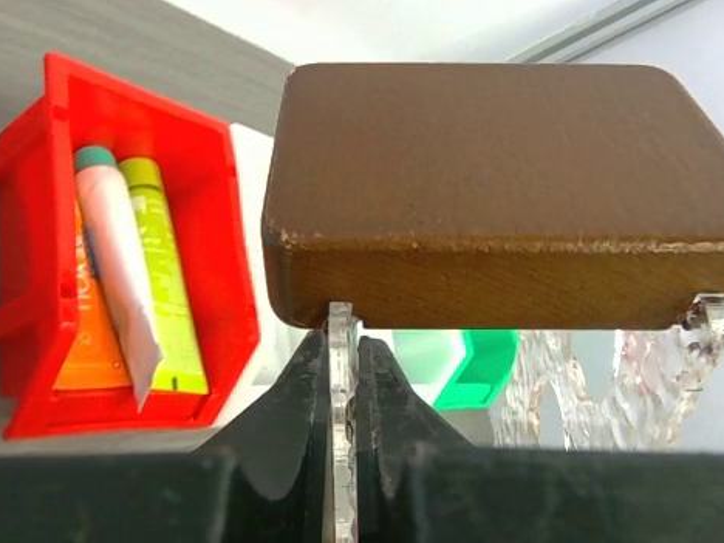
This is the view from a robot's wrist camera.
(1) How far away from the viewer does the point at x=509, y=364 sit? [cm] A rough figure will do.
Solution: 65 cm
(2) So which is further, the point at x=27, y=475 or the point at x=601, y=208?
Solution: The point at x=601, y=208
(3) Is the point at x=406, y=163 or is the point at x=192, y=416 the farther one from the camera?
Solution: The point at x=192, y=416
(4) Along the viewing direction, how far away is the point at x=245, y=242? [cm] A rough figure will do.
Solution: 40 cm
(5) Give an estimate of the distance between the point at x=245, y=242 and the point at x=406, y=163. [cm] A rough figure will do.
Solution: 30 cm
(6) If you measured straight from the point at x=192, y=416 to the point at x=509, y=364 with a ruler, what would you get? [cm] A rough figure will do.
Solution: 37 cm
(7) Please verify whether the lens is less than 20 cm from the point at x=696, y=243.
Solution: Yes
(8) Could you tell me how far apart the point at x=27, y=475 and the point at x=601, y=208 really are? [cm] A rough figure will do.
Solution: 9 cm
